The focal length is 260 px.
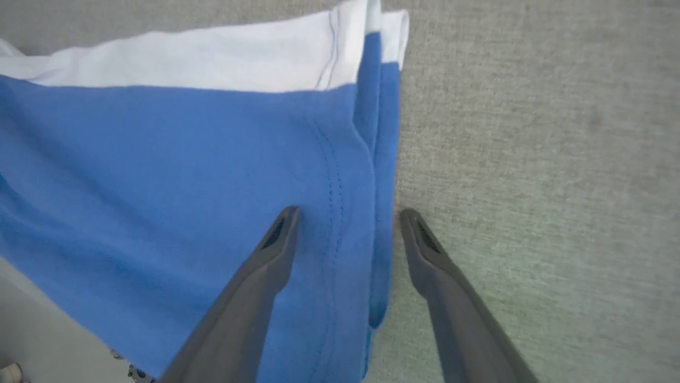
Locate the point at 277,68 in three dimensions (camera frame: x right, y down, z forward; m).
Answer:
(-0.027, -0.051, 0.111)

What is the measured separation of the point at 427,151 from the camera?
93mm

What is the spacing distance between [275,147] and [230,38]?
0.171ft

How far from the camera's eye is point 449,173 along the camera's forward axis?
3.62 inches

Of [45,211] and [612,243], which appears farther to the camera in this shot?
[45,211]

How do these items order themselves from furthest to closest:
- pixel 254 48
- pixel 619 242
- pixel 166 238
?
pixel 166 238 > pixel 254 48 > pixel 619 242

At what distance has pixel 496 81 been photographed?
8.4cm

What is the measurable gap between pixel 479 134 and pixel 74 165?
0.713 feet

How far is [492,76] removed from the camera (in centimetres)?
8.4

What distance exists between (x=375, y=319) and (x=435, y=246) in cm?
4.3

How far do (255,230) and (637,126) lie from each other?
139 mm

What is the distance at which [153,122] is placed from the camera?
13.4 cm

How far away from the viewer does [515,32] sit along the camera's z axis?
0.08 metres

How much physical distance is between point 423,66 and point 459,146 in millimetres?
30

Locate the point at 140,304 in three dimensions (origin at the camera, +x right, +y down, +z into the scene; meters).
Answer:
(-0.111, 0.063, 0.143)

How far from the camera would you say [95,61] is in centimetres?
14.1

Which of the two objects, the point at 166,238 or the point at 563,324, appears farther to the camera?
the point at 166,238

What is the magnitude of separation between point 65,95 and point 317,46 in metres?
0.16

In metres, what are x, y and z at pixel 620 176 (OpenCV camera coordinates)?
(0.086, -0.004, 0.078)

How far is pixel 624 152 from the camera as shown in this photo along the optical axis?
7.7 cm

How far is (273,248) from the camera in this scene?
8.4 centimetres

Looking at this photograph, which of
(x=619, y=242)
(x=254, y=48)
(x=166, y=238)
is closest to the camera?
(x=619, y=242)

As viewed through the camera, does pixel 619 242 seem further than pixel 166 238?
No
